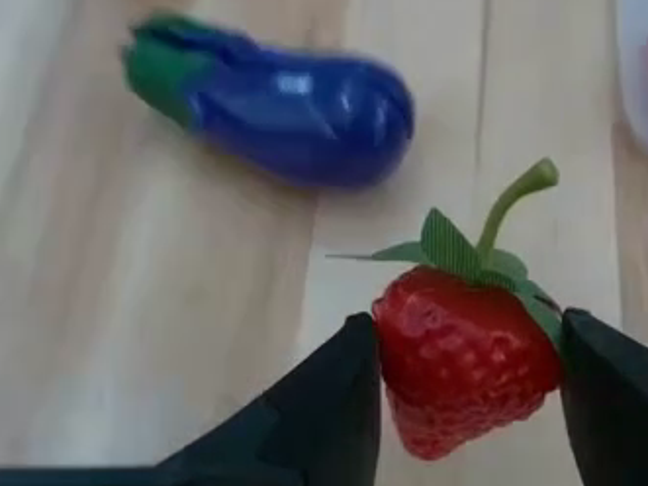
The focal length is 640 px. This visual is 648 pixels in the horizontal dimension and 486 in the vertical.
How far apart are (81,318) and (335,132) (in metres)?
0.075

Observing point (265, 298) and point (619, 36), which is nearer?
point (265, 298)

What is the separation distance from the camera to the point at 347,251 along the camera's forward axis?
170mm

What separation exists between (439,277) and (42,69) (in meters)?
0.136

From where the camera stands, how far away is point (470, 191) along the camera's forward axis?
17.8 cm

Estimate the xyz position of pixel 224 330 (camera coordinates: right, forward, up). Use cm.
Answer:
(-2.4, 16.1, -2.1)

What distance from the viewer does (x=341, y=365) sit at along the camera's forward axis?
0.085 m

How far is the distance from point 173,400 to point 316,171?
0.063 meters

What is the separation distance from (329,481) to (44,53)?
0.161m

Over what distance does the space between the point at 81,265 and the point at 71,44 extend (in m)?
0.066

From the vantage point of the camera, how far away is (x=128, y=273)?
16.4 cm

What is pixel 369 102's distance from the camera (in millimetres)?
149

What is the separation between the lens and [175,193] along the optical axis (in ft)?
0.567

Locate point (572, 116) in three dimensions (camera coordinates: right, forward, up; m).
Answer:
(0.078, 0.190, 0.040)

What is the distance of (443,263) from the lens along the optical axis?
0.341 feet

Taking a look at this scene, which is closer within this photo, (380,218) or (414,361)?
(414,361)

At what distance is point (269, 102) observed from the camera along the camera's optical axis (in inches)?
5.99

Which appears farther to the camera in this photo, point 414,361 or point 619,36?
point 619,36

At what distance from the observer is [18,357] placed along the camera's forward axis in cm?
15.6

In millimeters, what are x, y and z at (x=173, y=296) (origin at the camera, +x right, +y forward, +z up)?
(-36, 163, -13)

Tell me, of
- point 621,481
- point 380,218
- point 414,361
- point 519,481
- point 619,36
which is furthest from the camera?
point 619,36

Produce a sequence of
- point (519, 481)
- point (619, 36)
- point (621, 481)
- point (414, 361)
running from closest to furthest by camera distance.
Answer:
point (621, 481)
point (414, 361)
point (519, 481)
point (619, 36)

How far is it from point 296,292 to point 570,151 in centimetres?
9.3
